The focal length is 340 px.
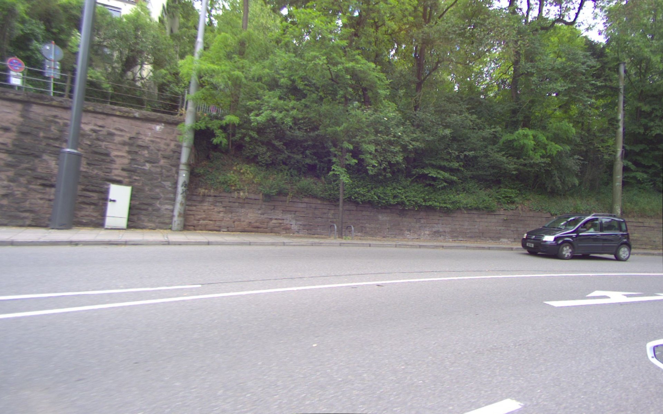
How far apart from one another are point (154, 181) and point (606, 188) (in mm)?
22499

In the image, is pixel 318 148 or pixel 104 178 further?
pixel 318 148

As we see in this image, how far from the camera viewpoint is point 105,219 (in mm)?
10980

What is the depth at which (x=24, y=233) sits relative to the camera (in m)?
8.00

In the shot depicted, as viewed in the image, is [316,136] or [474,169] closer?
[316,136]

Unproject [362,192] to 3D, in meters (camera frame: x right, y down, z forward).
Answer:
(1.32, -0.75, 15.68)

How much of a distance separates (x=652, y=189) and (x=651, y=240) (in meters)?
3.54

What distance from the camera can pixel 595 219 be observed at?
39.2 ft

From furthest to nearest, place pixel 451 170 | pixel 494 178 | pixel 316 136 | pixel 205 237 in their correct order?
1. pixel 494 178
2. pixel 451 170
3. pixel 316 136
4. pixel 205 237

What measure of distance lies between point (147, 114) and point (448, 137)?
14.2 metres

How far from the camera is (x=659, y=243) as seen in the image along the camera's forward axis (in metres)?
17.7

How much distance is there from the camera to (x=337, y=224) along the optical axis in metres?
15.2

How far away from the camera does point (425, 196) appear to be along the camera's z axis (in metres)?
16.4

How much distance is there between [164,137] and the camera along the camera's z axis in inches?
491

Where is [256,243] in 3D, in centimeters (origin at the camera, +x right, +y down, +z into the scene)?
(-225, 95, 981)

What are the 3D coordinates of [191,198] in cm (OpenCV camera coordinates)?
(-539, -41, 1287)

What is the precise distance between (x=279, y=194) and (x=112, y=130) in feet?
20.4

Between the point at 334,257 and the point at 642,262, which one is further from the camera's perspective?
the point at 642,262

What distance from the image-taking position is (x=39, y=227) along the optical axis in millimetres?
9415

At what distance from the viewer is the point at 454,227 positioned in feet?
55.0

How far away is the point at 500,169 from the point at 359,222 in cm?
833

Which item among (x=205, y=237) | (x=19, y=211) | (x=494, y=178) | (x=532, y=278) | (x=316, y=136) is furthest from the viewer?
(x=494, y=178)

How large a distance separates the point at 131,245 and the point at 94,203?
14.8ft
